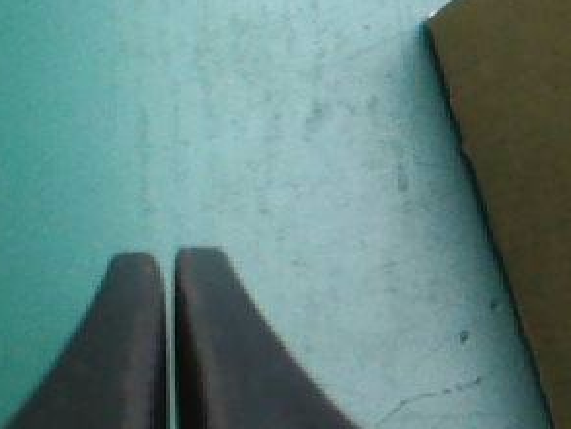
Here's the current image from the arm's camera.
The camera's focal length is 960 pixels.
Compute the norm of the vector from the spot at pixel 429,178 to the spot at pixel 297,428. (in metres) Approx. 0.240 m.
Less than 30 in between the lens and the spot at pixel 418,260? Yes.
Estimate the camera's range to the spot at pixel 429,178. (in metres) Approx. 0.316 m.
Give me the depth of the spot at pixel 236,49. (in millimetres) Approx. 309 mm.
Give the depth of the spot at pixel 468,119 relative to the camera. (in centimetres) Approx. 31.1 cm.
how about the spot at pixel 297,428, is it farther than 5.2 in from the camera No.
